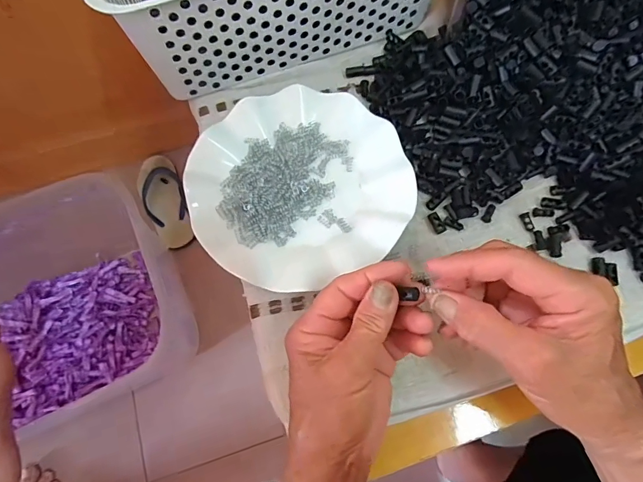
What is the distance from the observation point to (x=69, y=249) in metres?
0.851

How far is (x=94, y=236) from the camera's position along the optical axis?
87.1 centimetres

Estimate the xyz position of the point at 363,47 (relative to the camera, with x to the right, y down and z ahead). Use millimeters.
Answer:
(42, -195, 381)

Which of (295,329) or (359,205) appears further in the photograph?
(359,205)

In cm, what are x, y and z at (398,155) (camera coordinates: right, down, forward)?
(6.6, -7.4, 32.7)

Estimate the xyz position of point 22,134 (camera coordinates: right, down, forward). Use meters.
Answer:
(-0.578, -0.206, 0.729)

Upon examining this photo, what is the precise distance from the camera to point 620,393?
0.191 meters

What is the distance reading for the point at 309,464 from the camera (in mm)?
212

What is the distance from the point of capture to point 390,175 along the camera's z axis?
1.069 feet

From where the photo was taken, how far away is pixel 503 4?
31.6 cm

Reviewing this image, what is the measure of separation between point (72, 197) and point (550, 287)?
0.936 m

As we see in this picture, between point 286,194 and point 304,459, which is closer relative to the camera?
point 304,459

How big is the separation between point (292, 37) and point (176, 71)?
107 millimetres

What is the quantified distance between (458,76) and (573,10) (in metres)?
0.109

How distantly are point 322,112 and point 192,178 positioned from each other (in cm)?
13.1

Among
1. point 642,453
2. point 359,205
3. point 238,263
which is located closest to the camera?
point 642,453

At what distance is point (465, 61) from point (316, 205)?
18.0 cm

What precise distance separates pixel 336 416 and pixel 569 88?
324 millimetres

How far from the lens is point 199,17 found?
0.945 ft

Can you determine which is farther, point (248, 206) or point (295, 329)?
point (248, 206)

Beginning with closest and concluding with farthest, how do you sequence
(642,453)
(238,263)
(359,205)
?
(642,453), (238,263), (359,205)

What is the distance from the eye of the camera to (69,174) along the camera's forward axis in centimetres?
82.0

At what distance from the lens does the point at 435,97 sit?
341mm
